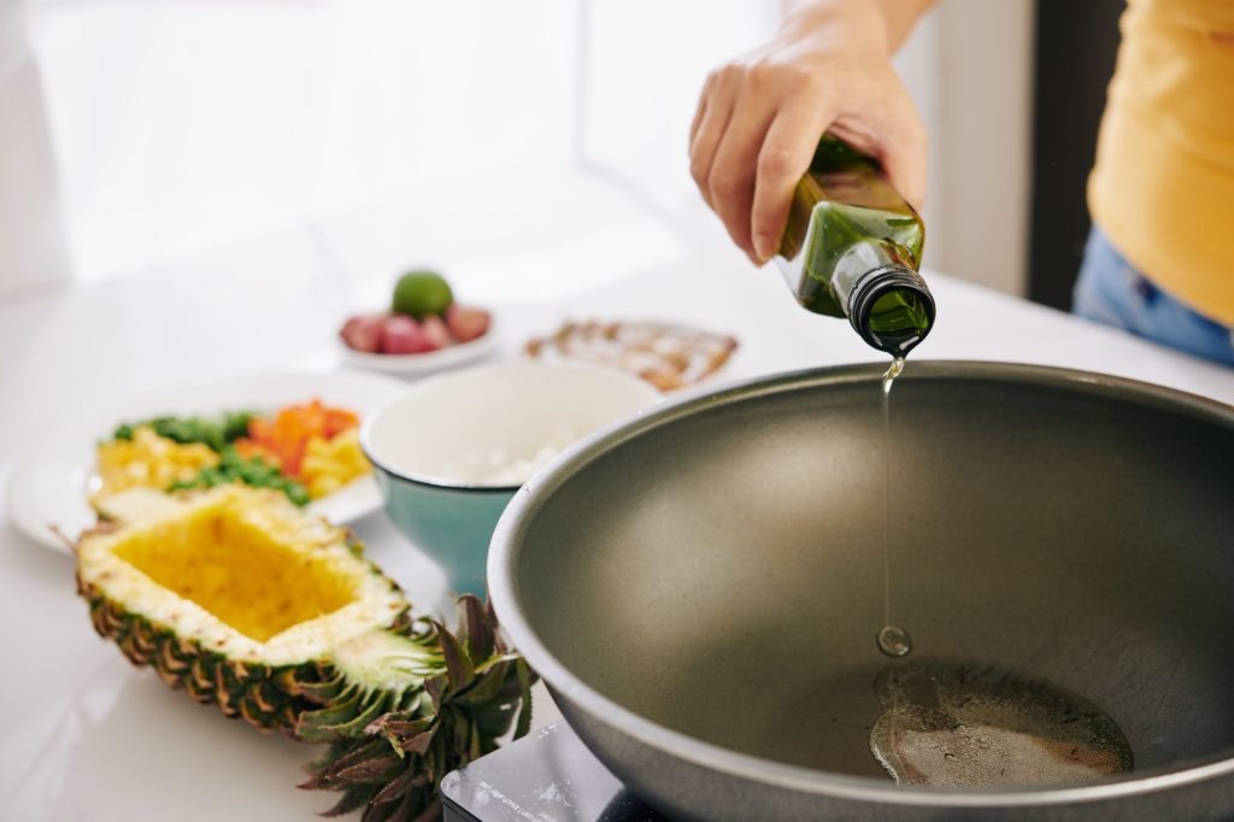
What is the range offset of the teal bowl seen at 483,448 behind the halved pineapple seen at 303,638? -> ~9.6 in.
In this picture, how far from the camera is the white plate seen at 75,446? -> ~50.3 in.
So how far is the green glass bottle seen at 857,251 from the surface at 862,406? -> ~2.9 in.
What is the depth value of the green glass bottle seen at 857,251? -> ~36.7 in.
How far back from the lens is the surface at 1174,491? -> ~35.5 in.
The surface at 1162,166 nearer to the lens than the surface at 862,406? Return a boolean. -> False
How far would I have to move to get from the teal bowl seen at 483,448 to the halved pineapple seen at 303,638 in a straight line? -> ~10.5 in.
